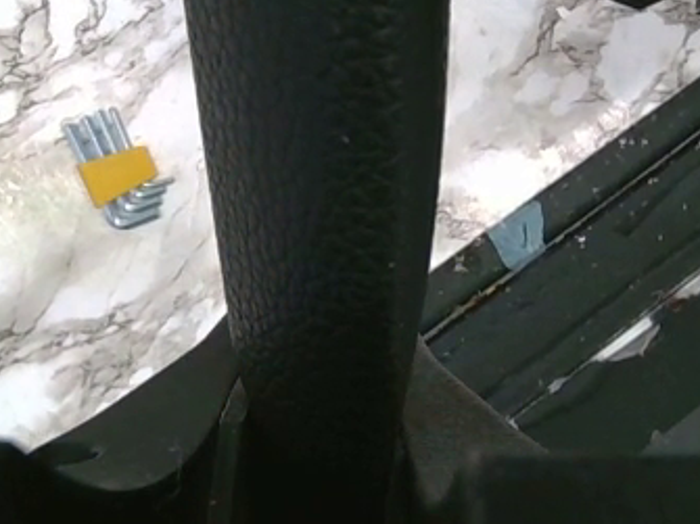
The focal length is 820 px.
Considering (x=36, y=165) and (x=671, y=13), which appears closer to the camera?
(x=36, y=165)

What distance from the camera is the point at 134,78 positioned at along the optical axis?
0.404 meters

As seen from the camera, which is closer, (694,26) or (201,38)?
(201,38)

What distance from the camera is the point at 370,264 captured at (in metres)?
0.068

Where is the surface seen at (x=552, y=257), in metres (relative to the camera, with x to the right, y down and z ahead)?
(0.111, -0.003, 0.447)

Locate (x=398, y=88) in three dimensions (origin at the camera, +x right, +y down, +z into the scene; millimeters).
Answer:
(4, -13, 60)

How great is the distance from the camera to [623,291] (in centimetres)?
45.3

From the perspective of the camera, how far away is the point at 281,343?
7.7 cm

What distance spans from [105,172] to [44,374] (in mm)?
107

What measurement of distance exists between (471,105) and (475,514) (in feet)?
1.345

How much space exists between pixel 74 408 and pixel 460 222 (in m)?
0.220

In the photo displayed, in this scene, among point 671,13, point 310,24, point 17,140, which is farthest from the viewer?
point 671,13

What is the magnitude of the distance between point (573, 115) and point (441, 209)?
89 mm

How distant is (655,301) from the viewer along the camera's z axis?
45.5 centimetres

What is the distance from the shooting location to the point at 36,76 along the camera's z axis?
1.304 feet

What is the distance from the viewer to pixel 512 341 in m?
0.448

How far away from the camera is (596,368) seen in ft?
1.491

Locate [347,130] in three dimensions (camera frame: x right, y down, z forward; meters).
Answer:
(0.000, -0.010, 0.061)

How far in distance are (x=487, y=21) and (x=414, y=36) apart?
38.8 cm

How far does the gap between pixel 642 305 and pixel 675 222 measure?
5.0 centimetres

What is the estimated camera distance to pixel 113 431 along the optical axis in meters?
0.079

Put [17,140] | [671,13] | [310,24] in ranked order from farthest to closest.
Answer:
[671,13] > [17,140] > [310,24]

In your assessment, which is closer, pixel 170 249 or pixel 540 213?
pixel 170 249
